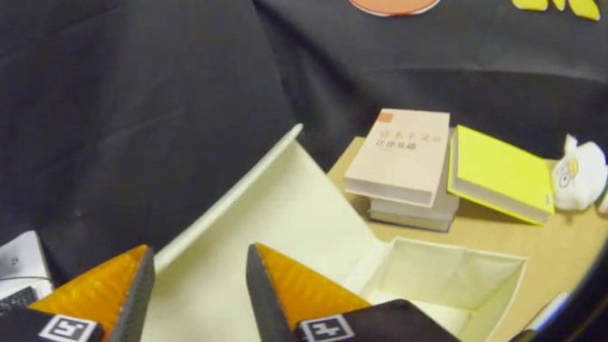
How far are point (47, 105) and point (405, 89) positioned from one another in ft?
3.11

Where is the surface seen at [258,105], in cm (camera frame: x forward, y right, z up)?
(86.6, -13.4, 22.6)

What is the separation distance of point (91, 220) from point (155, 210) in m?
0.19

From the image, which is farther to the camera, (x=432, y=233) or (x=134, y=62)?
(x=134, y=62)

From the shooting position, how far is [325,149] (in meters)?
1.02

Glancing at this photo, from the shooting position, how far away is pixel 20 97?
1.407 ft

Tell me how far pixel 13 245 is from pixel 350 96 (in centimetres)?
116.4

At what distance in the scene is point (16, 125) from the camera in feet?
1.46

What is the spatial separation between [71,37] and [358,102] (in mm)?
824

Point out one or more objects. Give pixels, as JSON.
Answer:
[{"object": "cream storage box", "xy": [459, 286]}, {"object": "white plush toy", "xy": [580, 174]}, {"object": "yellow-green book", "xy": [501, 172]}]

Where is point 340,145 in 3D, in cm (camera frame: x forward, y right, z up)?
(97.9, 12.5, 9.4)

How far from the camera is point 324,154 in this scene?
1031mm

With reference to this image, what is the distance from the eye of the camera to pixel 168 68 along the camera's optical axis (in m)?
0.67

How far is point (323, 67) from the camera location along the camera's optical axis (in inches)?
33.25

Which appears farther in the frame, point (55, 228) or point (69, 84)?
point (55, 228)

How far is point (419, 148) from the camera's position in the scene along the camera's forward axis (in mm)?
523

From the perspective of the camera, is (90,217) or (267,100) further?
(267,100)

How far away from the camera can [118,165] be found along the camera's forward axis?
0.66m
